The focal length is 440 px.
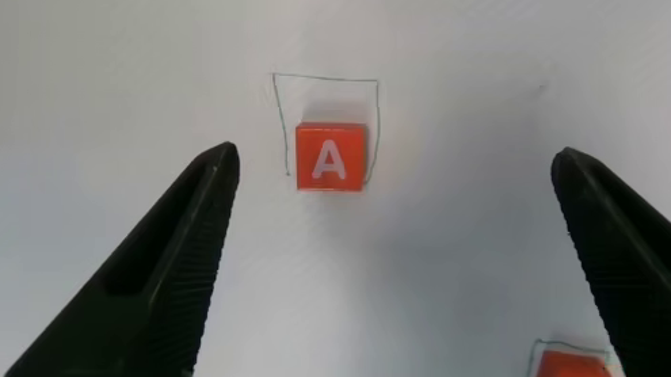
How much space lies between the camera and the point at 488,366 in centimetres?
23.1

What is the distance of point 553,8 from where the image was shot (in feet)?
0.60

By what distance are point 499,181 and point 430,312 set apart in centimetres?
7.7

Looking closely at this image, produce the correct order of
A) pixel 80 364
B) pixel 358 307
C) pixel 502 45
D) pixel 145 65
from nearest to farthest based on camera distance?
pixel 80 364 → pixel 502 45 → pixel 145 65 → pixel 358 307

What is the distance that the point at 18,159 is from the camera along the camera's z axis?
9.00 inches

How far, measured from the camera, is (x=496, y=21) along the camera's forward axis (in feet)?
0.61

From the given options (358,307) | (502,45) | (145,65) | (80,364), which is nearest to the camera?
(80,364)

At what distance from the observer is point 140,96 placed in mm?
213

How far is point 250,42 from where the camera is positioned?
0.20m

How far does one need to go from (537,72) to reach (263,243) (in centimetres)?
15.4

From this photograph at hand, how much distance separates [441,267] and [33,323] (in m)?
0.23

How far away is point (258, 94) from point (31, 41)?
11.1 cm

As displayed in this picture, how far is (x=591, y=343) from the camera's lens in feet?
0.73

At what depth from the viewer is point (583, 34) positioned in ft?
0.60

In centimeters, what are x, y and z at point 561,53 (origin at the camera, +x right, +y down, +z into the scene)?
(10.0, -6.0, 18.6)

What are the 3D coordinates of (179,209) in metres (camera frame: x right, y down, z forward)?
(-0.035, 0.005, 0.099)

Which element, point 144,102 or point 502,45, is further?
point 144,102

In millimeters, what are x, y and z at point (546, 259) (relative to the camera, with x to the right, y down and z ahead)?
(105, 35, 212)

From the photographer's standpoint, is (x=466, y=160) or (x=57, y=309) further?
(x=57, y=309)

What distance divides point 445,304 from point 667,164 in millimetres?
124

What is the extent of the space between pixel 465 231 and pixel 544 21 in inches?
4.01

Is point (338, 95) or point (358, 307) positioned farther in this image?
point (358, 307)

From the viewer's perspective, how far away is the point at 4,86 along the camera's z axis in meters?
0.22
